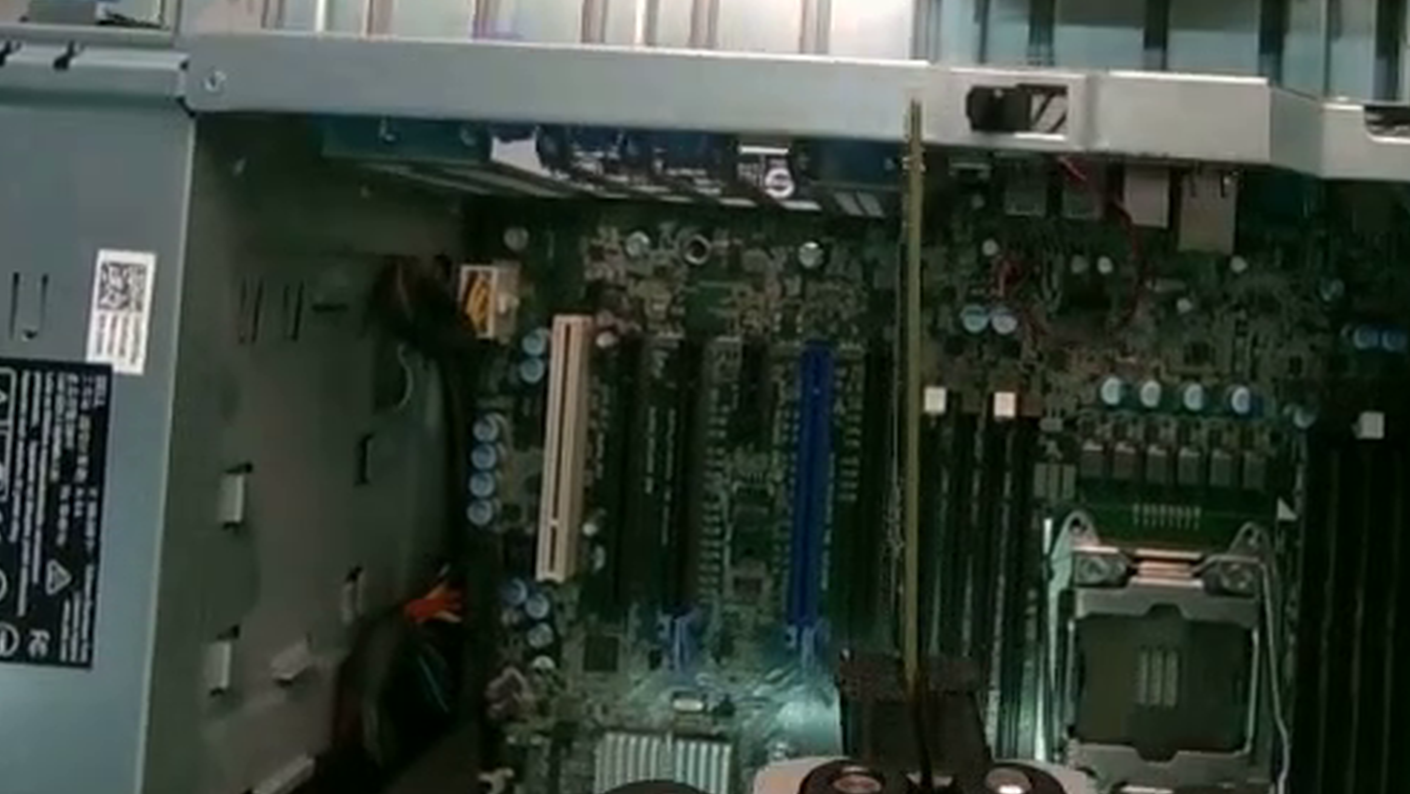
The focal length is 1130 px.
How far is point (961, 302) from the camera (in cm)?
37.2
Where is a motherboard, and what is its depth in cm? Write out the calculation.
Position in the image: (694, 480)
Opposite edges: (468, 512), (1304, 463)
Size in the image = sqrt((1304 - 468)^2 + (512 - 463)^2) = 837 px
Physical size: about 27.3 cm
Distance = focal length * physical size / size in the image = 1130 * 27.3 / 837 = 36.9 cm
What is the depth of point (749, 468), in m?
0.374
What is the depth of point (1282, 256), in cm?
36.8
